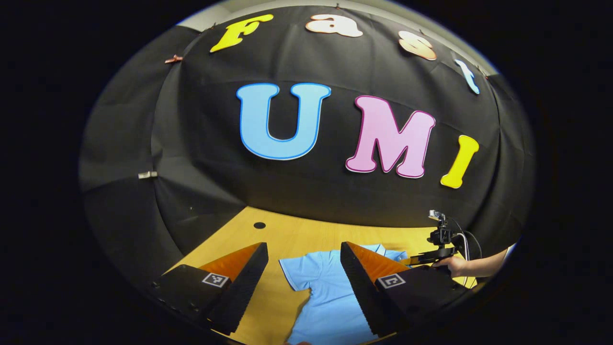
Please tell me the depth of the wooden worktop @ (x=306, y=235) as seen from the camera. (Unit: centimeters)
Roughly 59.2 cm.
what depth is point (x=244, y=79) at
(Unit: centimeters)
Roughly 43.3 cm.
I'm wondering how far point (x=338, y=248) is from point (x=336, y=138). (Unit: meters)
Roughly 0.463 m.
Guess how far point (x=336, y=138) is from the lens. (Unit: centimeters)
Roughly 50.3 cm.
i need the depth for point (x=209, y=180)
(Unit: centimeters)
Roughly 62.0 cm.
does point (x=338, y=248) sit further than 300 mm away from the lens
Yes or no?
Yes.
